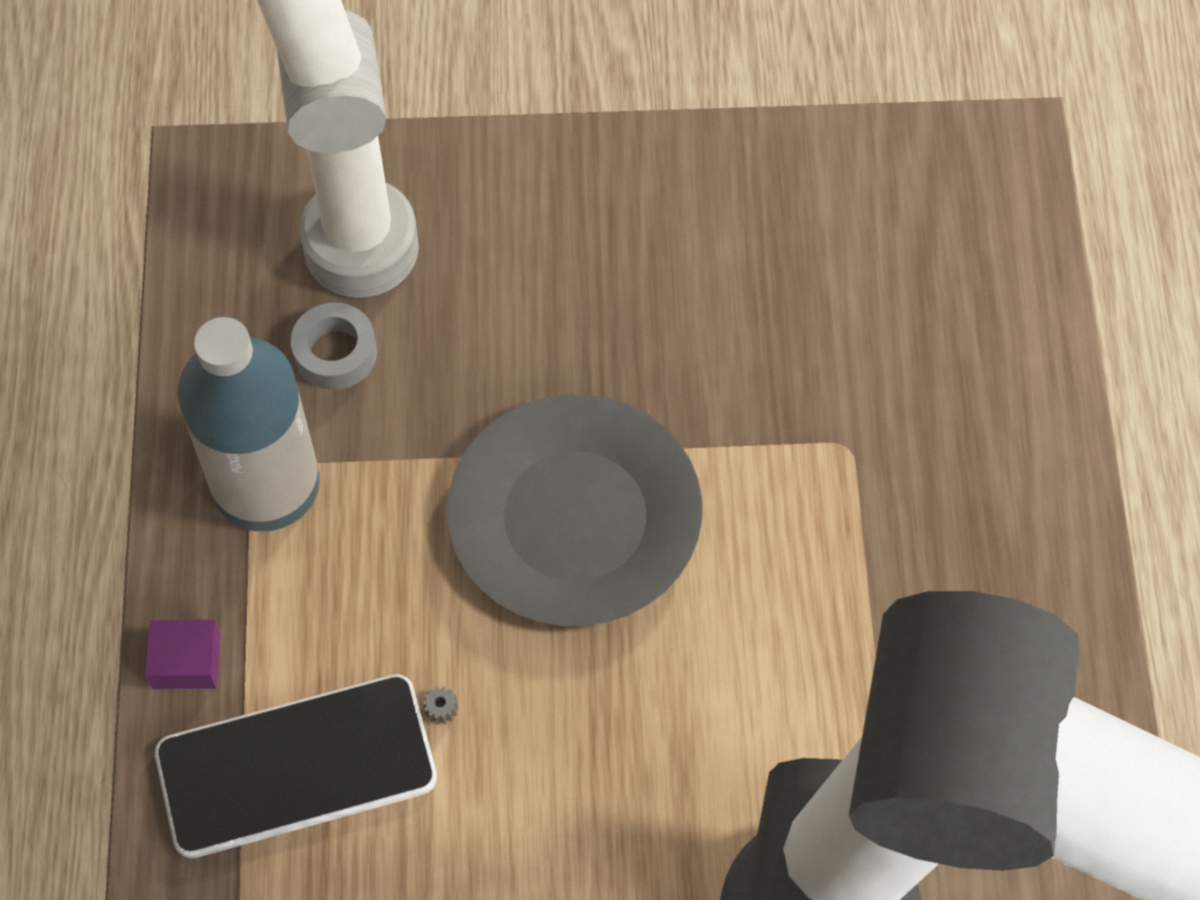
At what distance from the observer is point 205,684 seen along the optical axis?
1.361m

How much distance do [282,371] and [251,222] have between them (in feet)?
0.773

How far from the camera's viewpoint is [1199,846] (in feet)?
3.155

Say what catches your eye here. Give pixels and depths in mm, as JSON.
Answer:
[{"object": "bottle", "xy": [248, 427], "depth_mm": 1296}]

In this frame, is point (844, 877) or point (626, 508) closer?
point (844, 877)

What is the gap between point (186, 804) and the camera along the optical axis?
132.7 cm

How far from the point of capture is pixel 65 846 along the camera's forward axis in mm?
2055

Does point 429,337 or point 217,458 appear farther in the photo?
point 429,337

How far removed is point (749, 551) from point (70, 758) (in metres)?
0.920

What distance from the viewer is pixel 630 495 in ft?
4.650

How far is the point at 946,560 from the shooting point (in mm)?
1404

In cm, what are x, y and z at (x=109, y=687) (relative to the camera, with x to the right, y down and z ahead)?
(-45.2, 21.9, 212.2)

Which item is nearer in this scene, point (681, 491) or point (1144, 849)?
point (1144, 849)

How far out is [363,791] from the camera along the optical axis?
52.35 inches

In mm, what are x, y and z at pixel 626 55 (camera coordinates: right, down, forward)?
(28, -417, 2433)

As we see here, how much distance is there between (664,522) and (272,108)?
3.757 ft

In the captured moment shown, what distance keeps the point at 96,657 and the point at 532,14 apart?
0.832 metres

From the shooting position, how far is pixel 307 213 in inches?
58.02
